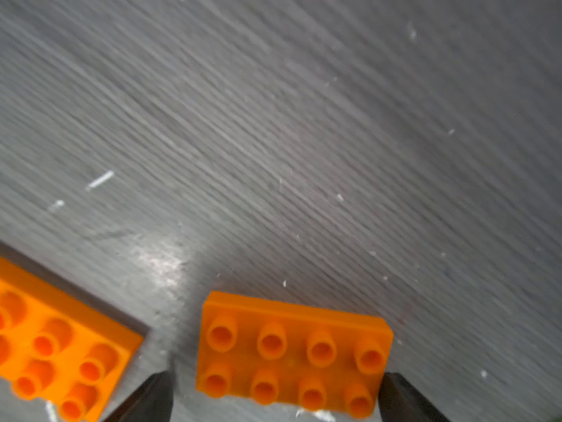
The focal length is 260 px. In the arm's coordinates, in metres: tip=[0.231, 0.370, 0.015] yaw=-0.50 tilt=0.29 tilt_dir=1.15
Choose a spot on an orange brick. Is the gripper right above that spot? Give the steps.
Orange brick: at (293, 357)
Where the gripper would land: (285, 385)
Offset right in the picture ≈ 0.002 m
Offset up in the picture ≈ 0.017 m
Picture right, in the arm's axes = (cos(yaw), sin(yaw)) = (cos(-0.50), sin(-0.50)) = (0.878, -0.479)
Picture up, in the arm's axes = (-sin(yaw), cos(yaw)) = (0.479, 0.878)
Move = offset right × picture right + offset up × picture up = 0.002 × (0.878, -0.479) + 0.017 × (0.479, 0.878) = (0.010, 0.014) m
Target = tip + move = (0.231, 0.370) + (0.010, 0.014) = (0.241, 0.384) m
Length of the move = √(0.010² + 0.014²) = 0.017 m
Lined up (within 0.02 m)? 0.017 < 0.02, so yes
